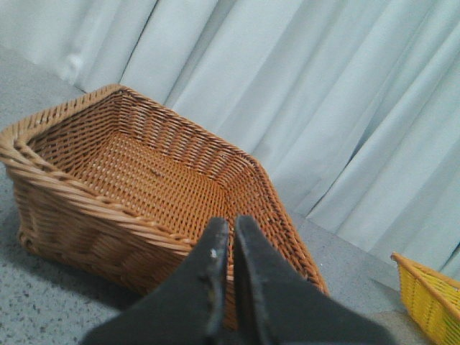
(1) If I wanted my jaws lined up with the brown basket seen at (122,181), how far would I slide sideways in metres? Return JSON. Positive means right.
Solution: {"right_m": -0.105}
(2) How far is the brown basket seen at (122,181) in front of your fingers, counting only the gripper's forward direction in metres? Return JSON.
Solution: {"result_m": 0.230}
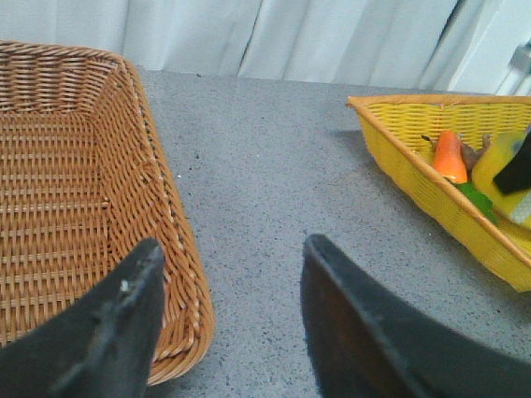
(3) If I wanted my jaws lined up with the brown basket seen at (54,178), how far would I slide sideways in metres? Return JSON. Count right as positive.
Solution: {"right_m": -0.140}
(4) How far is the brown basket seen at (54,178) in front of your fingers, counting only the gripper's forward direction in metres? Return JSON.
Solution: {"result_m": 0.251}
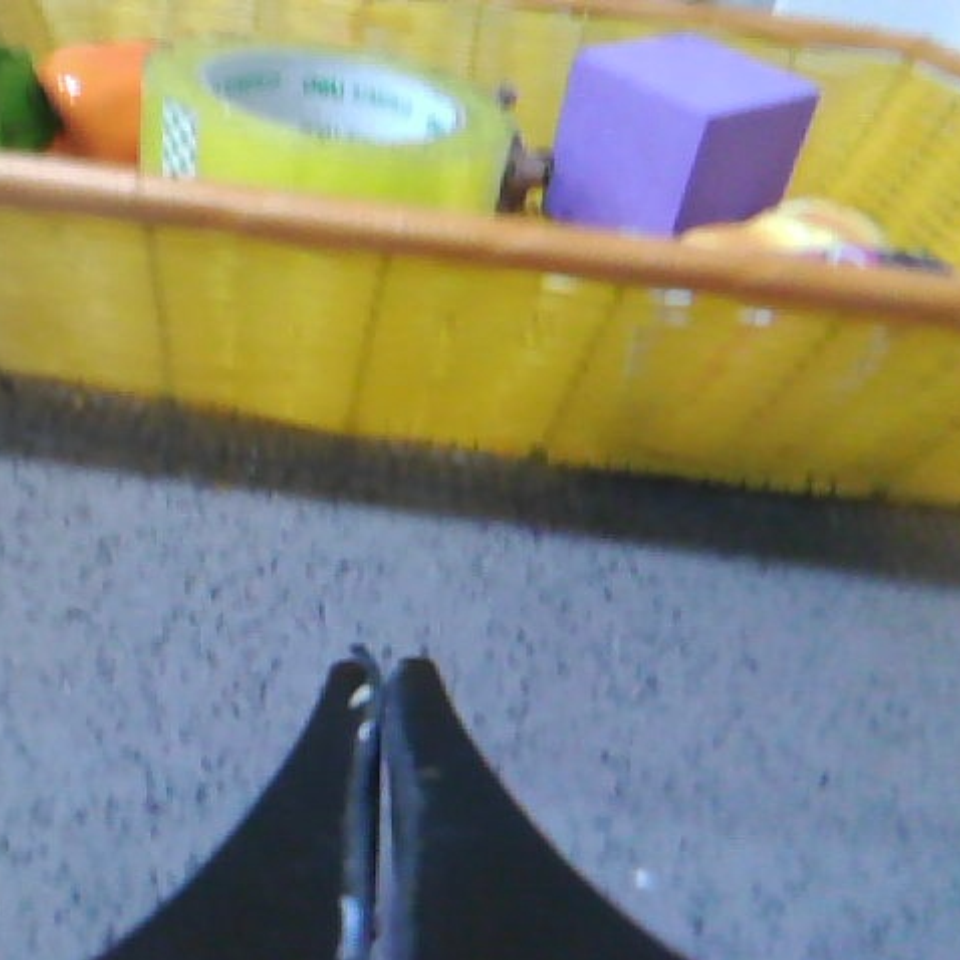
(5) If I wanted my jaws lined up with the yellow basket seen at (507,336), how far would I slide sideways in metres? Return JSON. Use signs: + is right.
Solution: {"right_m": 0.026}
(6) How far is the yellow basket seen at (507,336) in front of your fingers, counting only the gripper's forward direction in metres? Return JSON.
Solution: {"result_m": 0.096}
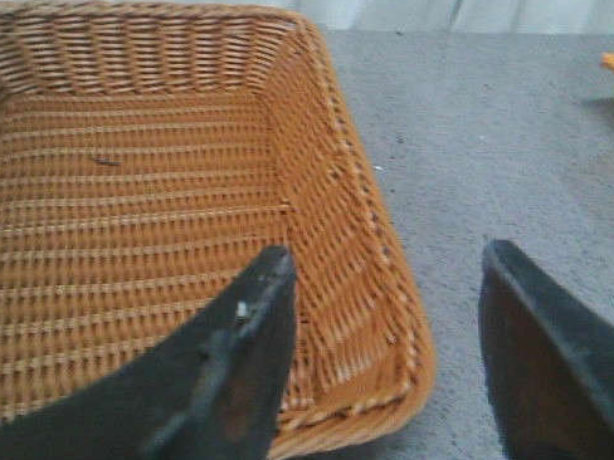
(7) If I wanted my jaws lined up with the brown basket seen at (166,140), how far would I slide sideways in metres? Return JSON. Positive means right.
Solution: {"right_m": -0.140}
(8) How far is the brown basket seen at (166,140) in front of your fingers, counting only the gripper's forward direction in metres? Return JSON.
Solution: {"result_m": 0.285}
